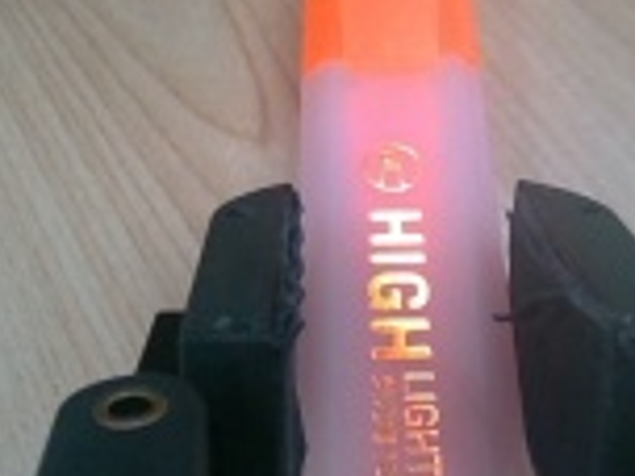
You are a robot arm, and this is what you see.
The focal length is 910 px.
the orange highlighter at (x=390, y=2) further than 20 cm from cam Nope
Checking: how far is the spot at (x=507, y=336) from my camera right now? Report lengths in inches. 3.5 in
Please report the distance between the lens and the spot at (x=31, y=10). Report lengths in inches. 6.1 in
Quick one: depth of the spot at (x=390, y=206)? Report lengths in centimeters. 9.4 cm
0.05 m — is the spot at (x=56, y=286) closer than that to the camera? Nope
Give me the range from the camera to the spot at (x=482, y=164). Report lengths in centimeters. 9.8 cm
